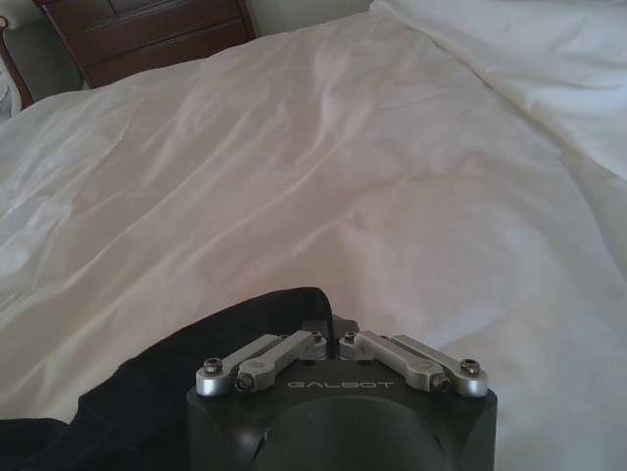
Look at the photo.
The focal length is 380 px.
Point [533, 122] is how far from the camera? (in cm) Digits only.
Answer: 44.1
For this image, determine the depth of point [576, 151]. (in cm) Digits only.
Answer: 39.3
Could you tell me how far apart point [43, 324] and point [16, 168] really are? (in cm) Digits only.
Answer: 59.3
